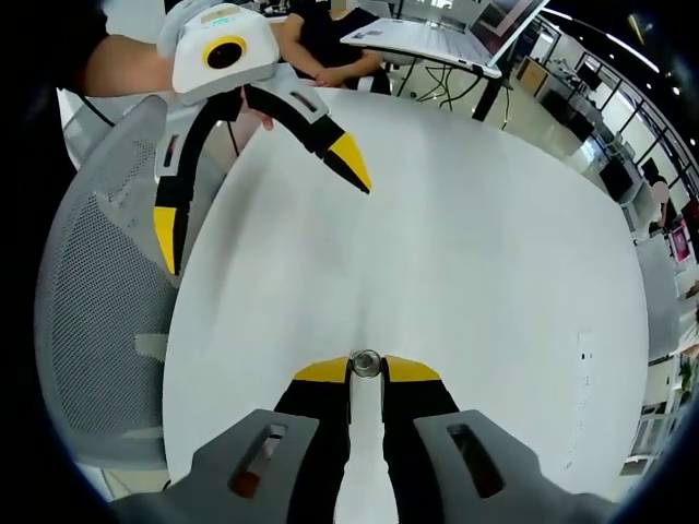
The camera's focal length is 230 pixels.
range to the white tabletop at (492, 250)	10.5 inches
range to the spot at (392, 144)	12.8 inches
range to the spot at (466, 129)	15.0 inches
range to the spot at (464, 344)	8.5 inches
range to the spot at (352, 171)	6.5 inches
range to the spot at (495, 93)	15.8 inches
